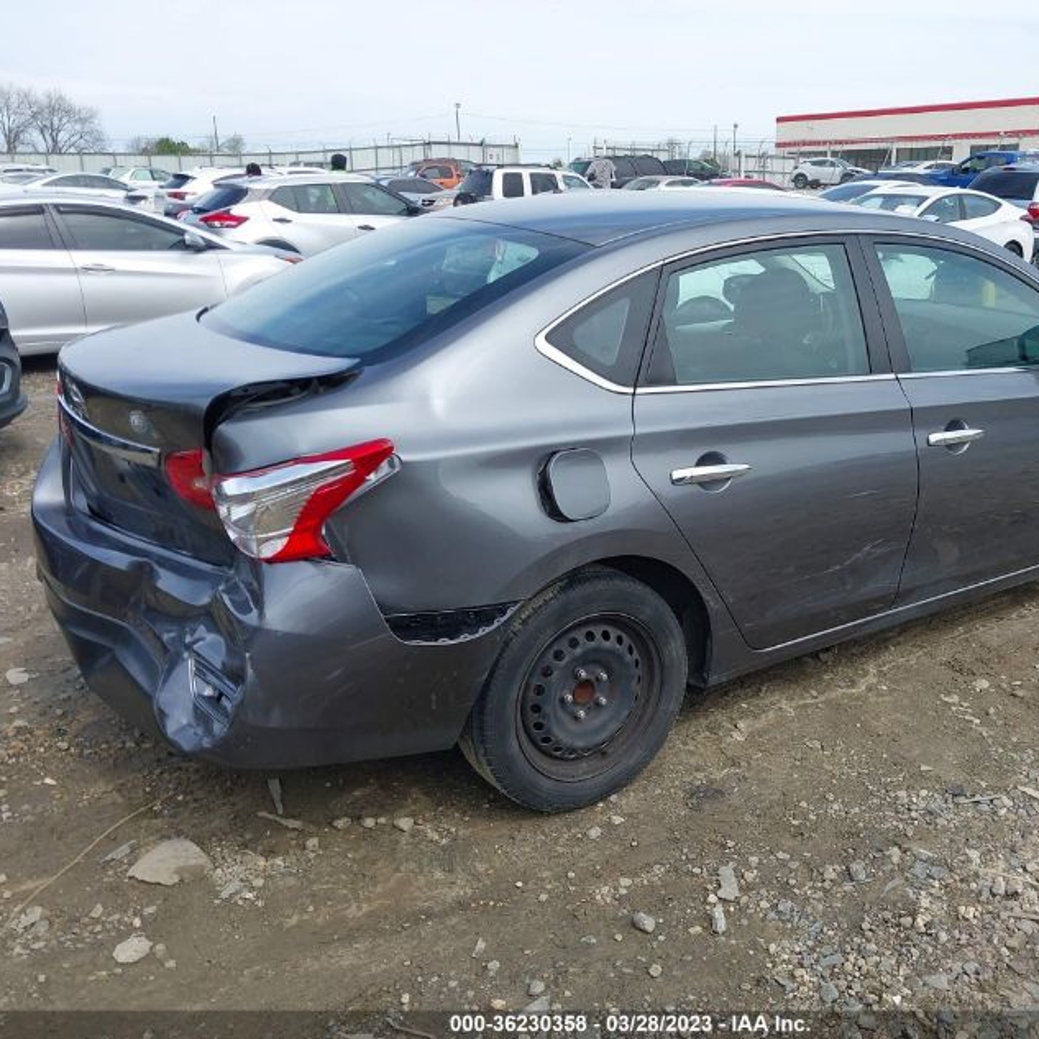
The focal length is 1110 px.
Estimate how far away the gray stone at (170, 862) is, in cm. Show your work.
Opposite edges: (129, 877), (204, 851)
Physical size: about 20.8 cm
Apparent size = sqrt((204 - 129)^2 + (877 - 851)^2) = 79 px
Distance from the camera = focal length * physical size / apparent size = 1110 * 20.8 / 79 = 292.3 cm
